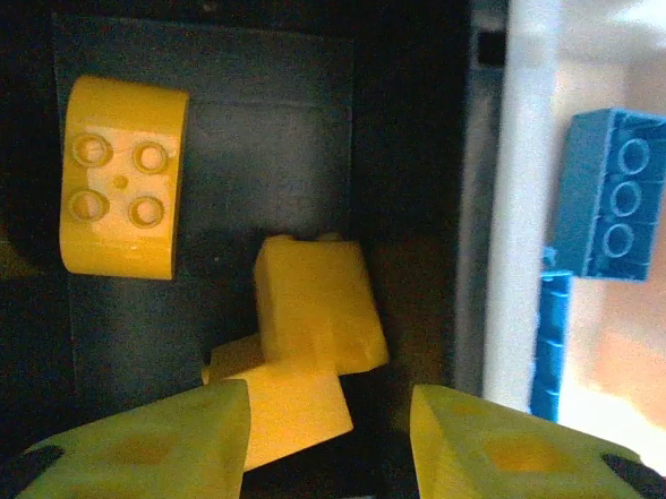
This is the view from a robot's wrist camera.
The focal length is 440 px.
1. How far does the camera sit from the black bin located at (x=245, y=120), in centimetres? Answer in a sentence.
Seen from the camera, the black bin located at (x=245, y=120) lies at a depth of 15.0 cm.
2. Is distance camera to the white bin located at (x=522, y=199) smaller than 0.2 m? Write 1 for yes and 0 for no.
1
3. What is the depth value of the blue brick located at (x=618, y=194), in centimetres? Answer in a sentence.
In this image, the depth of the blue brick located at (x=618, y=194) is roughly 17.2 cm.
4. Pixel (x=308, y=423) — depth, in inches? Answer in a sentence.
The distance from the camera to pixel (x=308, y=423) is 5.5 in.
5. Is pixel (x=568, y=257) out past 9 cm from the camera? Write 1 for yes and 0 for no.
1
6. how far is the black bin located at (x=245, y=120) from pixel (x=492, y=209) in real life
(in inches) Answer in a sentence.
As the crow flies, pixel (x=492, y=209) to the black bin located at (x=245, y=120) is 3.6 in.
